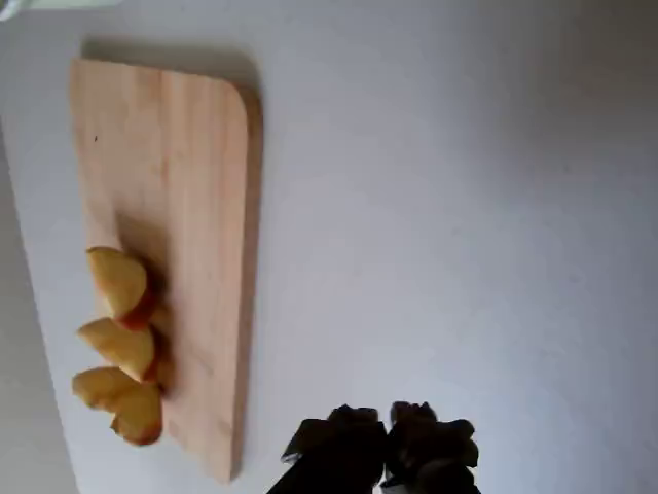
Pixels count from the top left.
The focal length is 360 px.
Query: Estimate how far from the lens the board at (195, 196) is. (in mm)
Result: 154 mm
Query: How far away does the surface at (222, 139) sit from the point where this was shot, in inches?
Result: 5.3 in
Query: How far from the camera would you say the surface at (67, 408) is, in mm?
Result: 416 mm
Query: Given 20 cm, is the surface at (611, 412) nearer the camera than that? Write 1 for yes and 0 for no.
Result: 1
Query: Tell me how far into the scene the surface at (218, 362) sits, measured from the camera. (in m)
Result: 0.179 m
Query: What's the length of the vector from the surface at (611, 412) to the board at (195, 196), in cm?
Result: 15.5 cm
